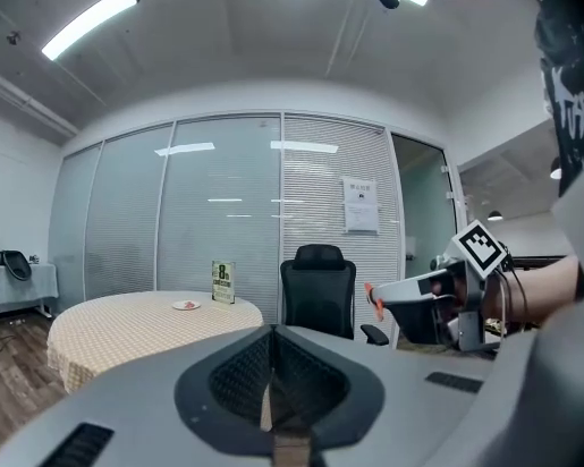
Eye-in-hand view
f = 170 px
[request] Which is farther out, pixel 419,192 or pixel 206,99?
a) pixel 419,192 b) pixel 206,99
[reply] a
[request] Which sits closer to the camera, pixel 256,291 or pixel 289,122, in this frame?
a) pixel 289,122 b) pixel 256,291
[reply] b
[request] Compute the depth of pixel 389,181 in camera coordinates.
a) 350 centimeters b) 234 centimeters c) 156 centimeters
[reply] c
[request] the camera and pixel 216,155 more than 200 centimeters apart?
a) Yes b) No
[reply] b
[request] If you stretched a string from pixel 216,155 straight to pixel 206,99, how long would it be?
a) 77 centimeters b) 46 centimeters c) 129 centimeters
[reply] a
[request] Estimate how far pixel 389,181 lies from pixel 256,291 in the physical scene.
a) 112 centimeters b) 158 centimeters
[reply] b
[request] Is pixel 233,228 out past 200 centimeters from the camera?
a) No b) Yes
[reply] a
